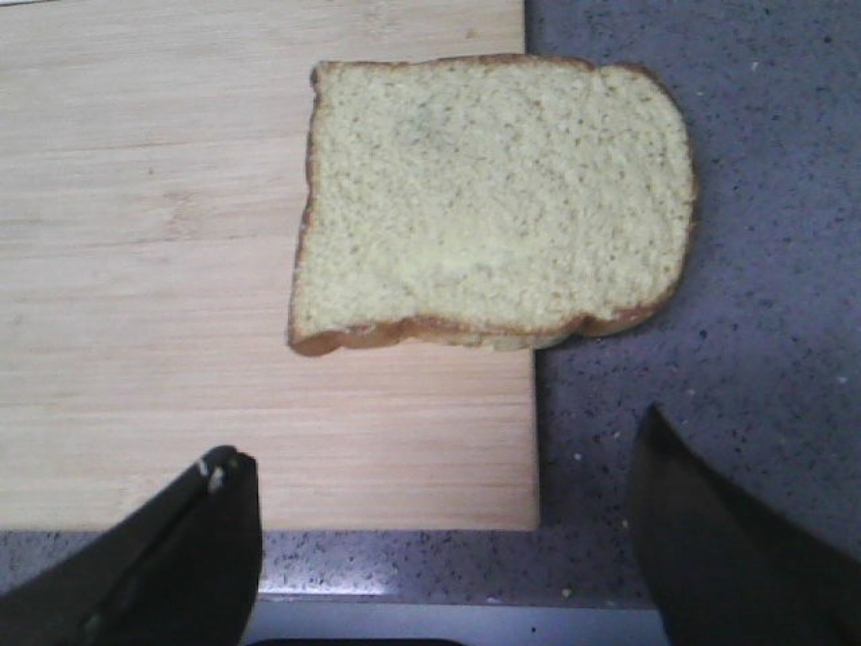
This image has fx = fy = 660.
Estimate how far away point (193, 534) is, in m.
0.090
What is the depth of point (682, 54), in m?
0.284
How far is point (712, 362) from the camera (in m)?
0.242
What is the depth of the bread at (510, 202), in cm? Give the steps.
Physical size ≈ 13.8 cm
Opposite edges: (306, 208), (693, 197)
Size in the image = sqrt((693 - 306)^2 + (208 - 197)^2) = 387 px
Depth = focal length * physical size / size in the image = 660 * 13.8 / 387 = 23.5 cm
